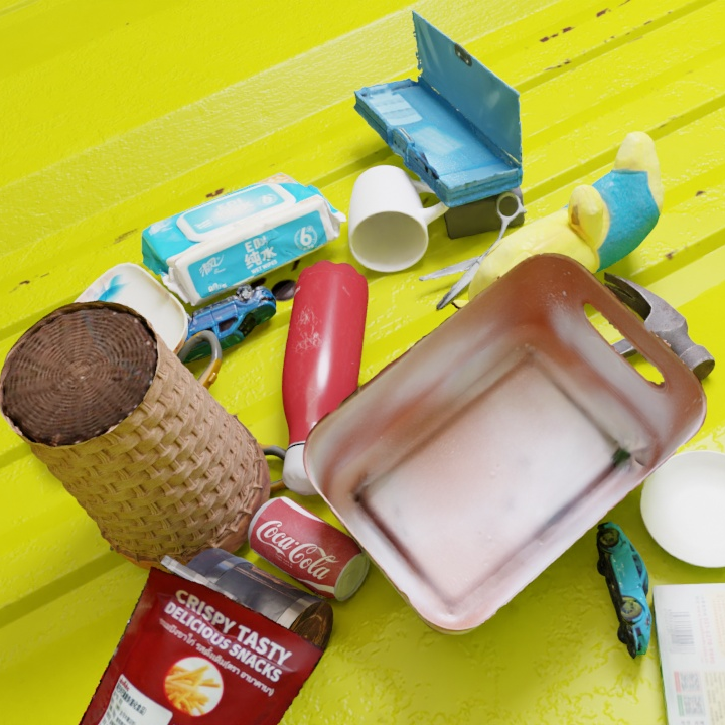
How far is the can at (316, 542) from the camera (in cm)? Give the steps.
Edges: (255, 513), (363, 583)
True span ≈ 10.7 cm
Span in the image = √((363 − 255)² + (583 − 513)²) = 129 px
Focal length ≈ 920 px
Distance = focal length × true span ÷ span in the image = 920 × 10.7 ÷ 129 = 76.3 cm
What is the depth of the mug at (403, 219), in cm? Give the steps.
Edges: (389, 165), (389, 273)
True span ≈ 11.3 cm
Span in the image = 273 − 165 = 108 px
Distance = focal length × true span ÷ span in the image = 920 × 11.3 ÷ 108 = 96.3 cm
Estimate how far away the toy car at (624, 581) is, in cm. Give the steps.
Edges: (604, 522), (644, 654)
True span ≈ 10.7 cm
Span in the image = √((644 − 604)² + (654 − 522)²) = 138 px
Distance = focal length × true span ÷ span in the image = 920 × 10.7 ÷ 138 = 71.3 cm
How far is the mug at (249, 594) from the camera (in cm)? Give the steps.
Edges: (164, 556), (328, 641)
True span ≈ 14.3 cm
Span in the image = √((328 − 164)² + (641 − 556)²) = 185 px
Distance = focal length × true span ÷ span in the image = 920 × 14.3 ÷ 185 = 71.1 cm
